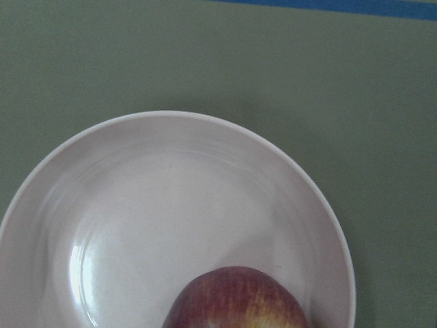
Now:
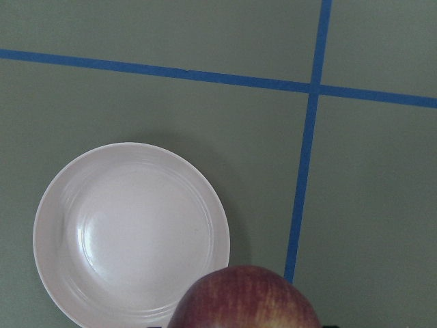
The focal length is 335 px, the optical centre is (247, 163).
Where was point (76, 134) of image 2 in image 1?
[67, 102]
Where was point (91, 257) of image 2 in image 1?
[95, 314]
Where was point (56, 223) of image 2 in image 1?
[33, 257]
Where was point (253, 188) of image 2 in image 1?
[381, 193]
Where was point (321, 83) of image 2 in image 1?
out of view
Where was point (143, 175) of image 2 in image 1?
[185, 171]
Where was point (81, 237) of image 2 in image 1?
[78, 280]
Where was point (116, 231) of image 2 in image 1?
[138, 269]
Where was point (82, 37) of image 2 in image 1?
out of view
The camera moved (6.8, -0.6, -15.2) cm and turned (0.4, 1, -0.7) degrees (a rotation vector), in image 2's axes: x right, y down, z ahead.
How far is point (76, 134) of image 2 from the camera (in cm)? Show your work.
Match in image 1: (67, 102)
Lens distortion: small
With the camera's turn undone = (67, 102) rotated by (-0.4, -1, 0.7) degrees = (60, 102)
Shift in y = 102 - 134 = -32 px
Pixels from centre = 102 - 163 = -61 px
Depth = (focal length * move down - pixels from centre * move ahead) / shift = (335 * (-0.6) - (-61) * (-15.2)) / (-32) = (-201 - 927.2) / (-32) = -1128.2 / (-32) = 35.3 cm
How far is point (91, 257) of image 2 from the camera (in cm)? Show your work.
Match in image 1: (95, 314)
Lens distortion: small
With the camera's turn undone = (95, 314) rotated by (-0.4, -1, 0.7) degrees = (86, 316)
Shift in y = 316 - 257 = 59 px
Pixels from centre = 316 - 163 = 153 px
Depth = (focal length * move down - pixels from centre * move ahead) / shift = (335 * (-0.6) - 153 * (-15.2)) / 59 = (-201 - (-2325.6)) / 59 = 2124.6 / 59 = 36.0 cm
